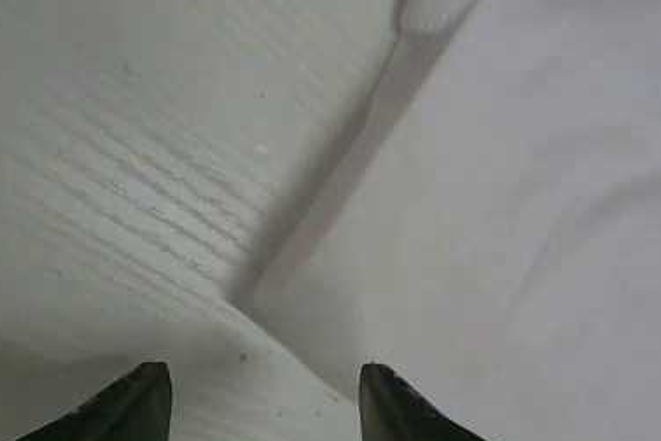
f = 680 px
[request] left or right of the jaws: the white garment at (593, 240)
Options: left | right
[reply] right
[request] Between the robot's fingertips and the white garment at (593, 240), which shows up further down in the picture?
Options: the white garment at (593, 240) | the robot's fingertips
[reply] the robot's fingertips
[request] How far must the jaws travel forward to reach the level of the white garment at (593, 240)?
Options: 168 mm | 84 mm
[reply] 84 mm
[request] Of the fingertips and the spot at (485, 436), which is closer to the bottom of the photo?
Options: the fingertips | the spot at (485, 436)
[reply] the spot at (485, 436)
